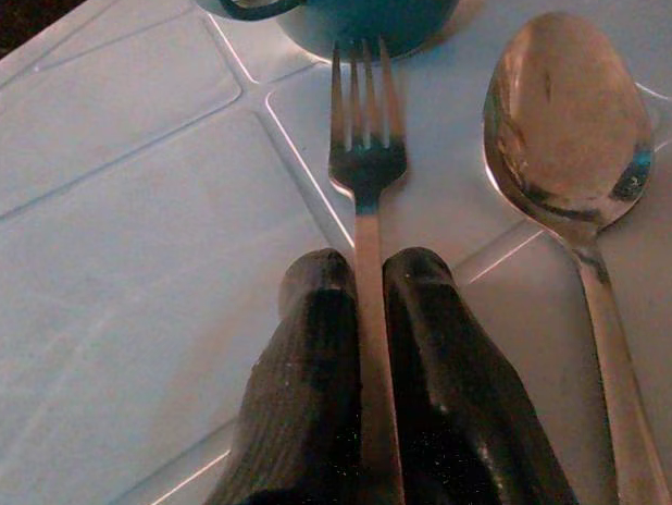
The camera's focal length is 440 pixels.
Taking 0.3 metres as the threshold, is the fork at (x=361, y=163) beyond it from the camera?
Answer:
No.
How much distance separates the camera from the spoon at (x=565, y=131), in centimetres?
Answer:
Its depth is about 11.2 centimetres.
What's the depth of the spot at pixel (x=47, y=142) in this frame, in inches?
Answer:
5.9 inches from the camera.
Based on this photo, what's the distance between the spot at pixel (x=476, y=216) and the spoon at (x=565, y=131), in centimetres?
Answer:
Close to 3.2 centimetres.
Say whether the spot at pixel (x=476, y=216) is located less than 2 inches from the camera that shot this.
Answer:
No.
